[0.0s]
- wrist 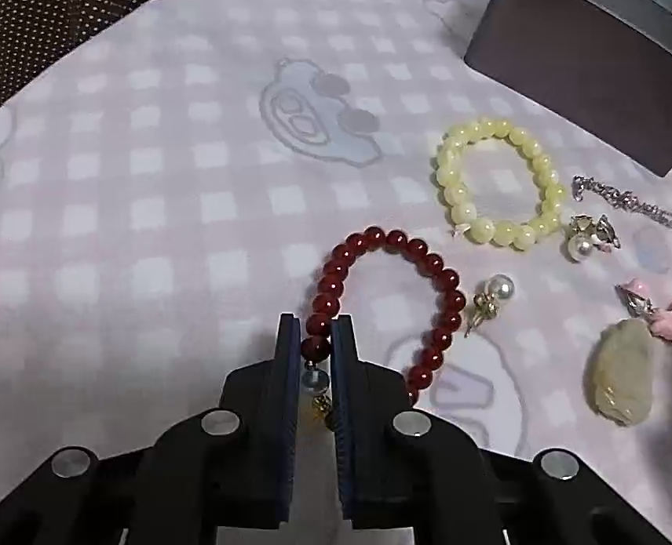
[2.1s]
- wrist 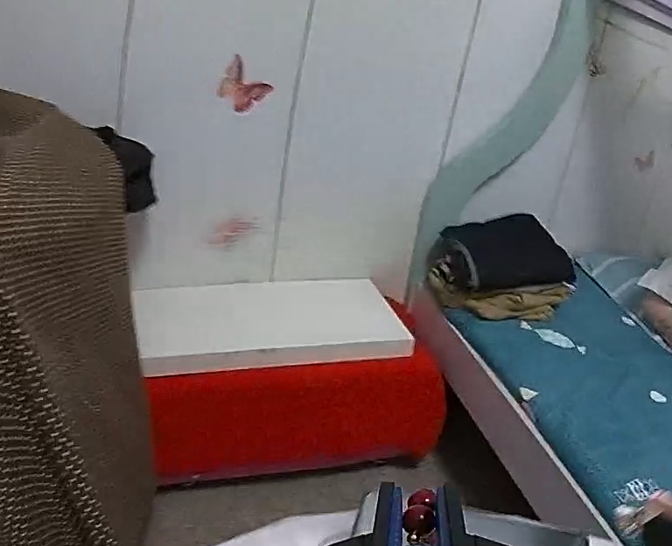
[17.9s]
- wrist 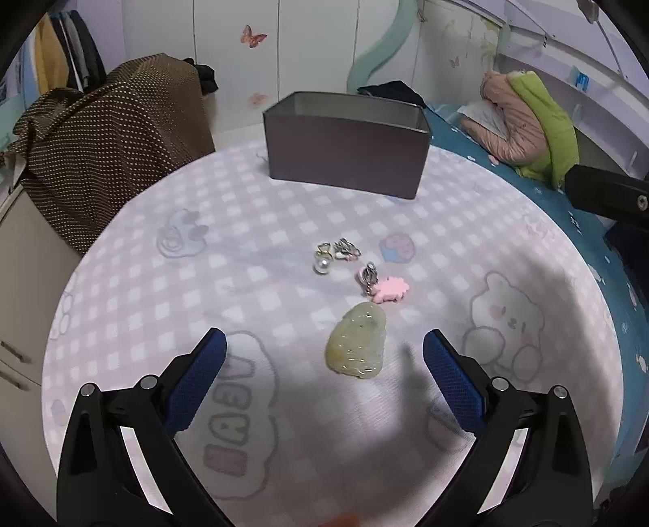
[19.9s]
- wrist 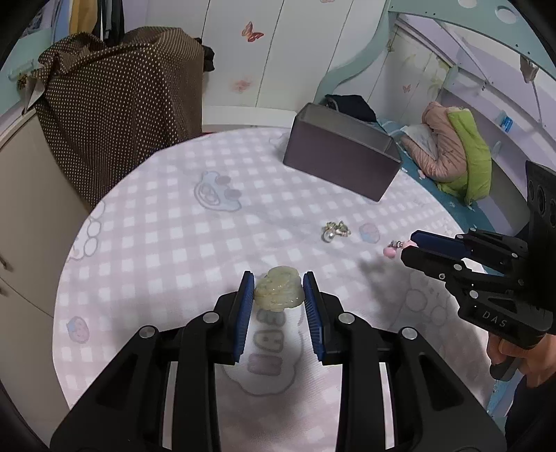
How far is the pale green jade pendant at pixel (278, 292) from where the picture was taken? 12.0 centimetres
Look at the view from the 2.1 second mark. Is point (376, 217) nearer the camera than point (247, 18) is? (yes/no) no
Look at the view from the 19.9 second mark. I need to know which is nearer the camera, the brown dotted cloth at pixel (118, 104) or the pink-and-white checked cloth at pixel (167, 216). the pink-and-white checked cloth
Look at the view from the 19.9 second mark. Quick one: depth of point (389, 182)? 24.2 centimetres
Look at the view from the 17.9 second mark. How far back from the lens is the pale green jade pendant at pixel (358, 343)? 12.4 centimetres
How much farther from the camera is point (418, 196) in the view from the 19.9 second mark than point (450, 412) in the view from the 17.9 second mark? 20.8 centimetres
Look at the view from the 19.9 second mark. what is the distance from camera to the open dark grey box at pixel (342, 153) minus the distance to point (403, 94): -100.3 centimetres
